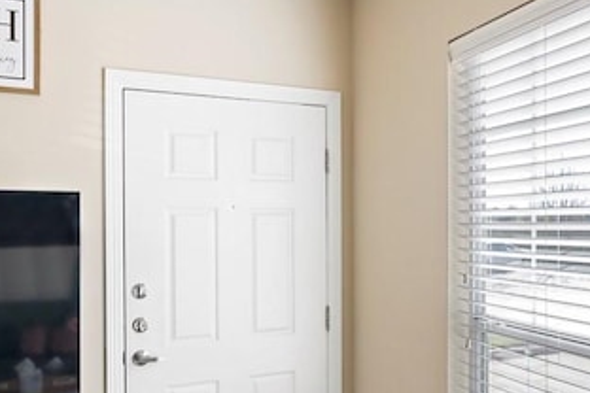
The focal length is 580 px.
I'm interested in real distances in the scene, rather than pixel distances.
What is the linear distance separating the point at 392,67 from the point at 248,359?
4.72 feet

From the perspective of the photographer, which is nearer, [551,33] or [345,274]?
[551,33]

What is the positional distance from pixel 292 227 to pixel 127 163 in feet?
2.53

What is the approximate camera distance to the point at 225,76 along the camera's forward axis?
2645 millimetres

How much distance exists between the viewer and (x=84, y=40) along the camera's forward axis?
8.09ft

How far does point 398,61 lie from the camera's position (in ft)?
7.99

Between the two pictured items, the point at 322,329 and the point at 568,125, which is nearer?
the point at 568,125

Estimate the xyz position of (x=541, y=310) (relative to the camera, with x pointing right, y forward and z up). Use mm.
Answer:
(732, 1641, -339)

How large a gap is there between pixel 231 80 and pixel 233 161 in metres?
0.36

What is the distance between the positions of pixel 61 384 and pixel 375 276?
52.0 inches

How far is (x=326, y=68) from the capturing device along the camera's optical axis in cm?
282

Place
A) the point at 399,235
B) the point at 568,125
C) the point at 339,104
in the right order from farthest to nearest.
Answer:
the point at 339,104, the point at 399,235, the point at 568,125

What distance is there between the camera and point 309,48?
279 centimetres

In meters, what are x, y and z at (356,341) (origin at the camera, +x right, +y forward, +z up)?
(0.30, 2.74, -0.70)

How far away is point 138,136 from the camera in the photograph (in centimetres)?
250

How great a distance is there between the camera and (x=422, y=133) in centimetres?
223

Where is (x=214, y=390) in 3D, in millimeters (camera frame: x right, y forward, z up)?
(-349, 2536, -859)

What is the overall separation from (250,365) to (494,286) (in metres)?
1.25

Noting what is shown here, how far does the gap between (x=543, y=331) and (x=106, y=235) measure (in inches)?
66.9

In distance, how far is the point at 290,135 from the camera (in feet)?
8.95

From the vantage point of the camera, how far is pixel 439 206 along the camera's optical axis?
6.89 ft

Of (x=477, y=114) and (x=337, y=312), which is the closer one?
(x=477, y=114)

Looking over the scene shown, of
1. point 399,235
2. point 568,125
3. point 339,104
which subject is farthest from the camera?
point 339,104
